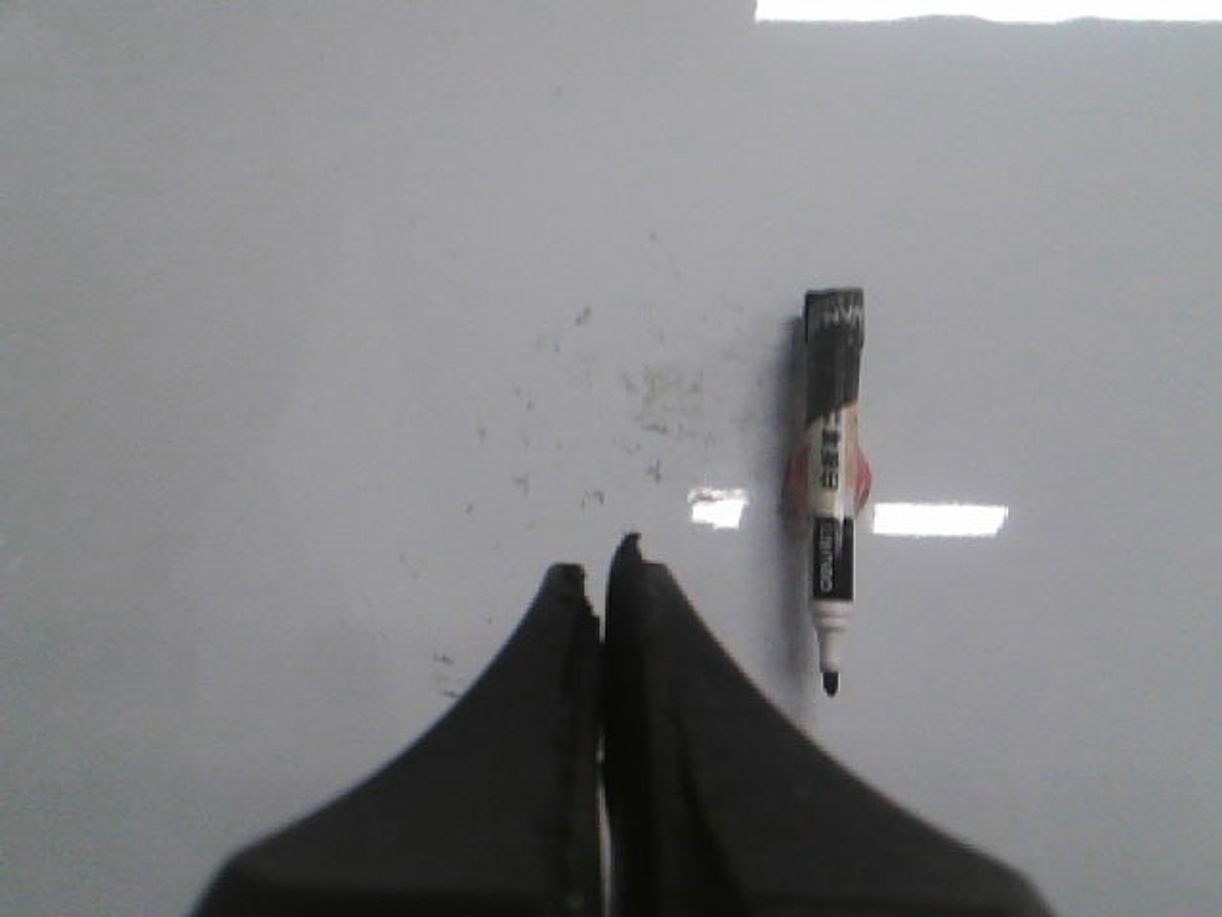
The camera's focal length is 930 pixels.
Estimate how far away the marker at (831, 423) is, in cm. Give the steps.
Physical size ≈ 12.3 cm
Opposite edges: (826, 291), (841, 642)
Apparent size = sqrt((841 - 826)^2 + (642 - 291)^2) = 351 px
Depth = focal length * physical size / apparent size = 930 * 12.3 / 351 = 32.6 cm
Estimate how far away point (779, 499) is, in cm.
35.4
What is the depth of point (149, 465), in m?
0.37
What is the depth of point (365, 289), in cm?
36.8
